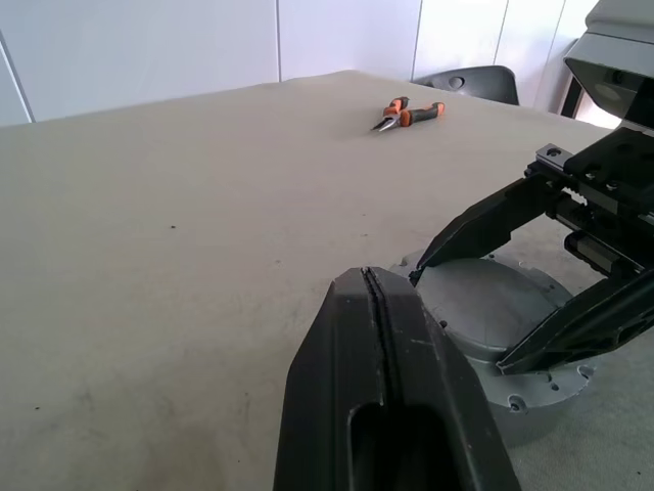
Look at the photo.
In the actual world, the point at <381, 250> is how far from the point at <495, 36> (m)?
About 1.093 meters
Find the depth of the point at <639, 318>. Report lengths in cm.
About 14.2 centimeters
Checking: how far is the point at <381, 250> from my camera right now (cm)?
About 28.3 centimeters
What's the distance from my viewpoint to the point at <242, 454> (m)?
About 0.161 meters
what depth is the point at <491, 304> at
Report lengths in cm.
About 17.5 centimeters
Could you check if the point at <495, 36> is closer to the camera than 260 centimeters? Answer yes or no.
Yes
